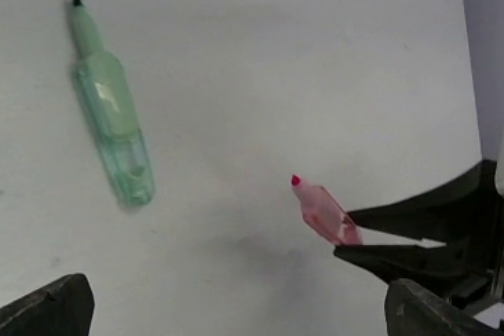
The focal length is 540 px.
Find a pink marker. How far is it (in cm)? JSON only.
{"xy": [325, 216], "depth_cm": 35.4}
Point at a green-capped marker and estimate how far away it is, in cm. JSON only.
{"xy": [102, 84], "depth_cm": 29.4}
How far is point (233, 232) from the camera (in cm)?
38.7
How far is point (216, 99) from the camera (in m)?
0.375
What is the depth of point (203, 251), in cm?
36.4
